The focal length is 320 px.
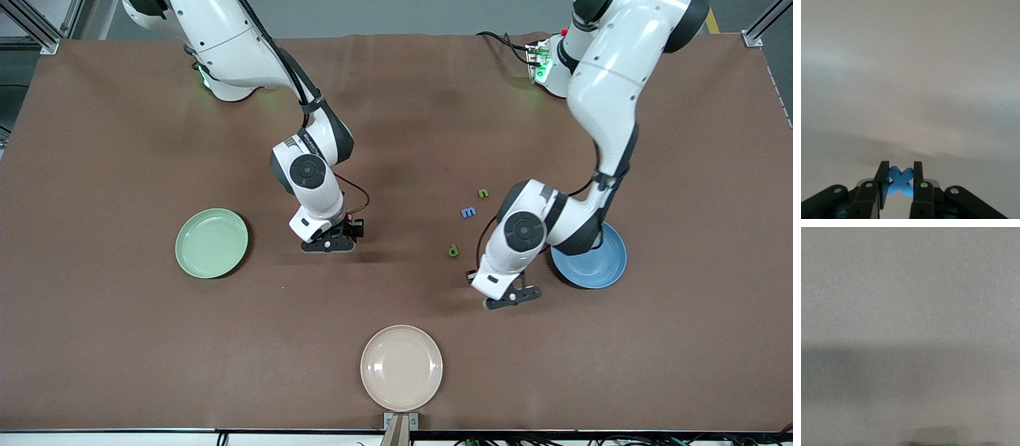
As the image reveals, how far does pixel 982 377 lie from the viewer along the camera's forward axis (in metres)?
0.17

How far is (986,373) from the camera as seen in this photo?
0.540 feet

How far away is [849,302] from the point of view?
0.18 meters

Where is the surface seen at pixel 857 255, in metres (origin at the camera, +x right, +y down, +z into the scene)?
(-0.028, -0.044, 0.179)

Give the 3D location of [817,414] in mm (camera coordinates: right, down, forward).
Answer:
(-51, 44, 184)

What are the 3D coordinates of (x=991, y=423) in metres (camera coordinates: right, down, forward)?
(0.044, 0.047, 0.164)

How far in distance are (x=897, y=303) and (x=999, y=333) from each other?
5.7 cm

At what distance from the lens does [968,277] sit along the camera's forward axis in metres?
0.17

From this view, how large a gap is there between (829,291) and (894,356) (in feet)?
0.17

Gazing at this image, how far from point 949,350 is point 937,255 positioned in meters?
0.05

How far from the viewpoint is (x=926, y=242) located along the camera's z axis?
171mm

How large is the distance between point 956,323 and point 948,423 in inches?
2.15

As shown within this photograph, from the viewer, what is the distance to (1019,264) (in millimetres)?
161

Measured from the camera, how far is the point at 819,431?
0.605 ft

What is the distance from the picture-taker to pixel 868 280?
17.7cm

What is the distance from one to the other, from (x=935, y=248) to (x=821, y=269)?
0.208ft

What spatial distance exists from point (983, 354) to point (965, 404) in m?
0.03

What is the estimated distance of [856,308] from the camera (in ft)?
0.59
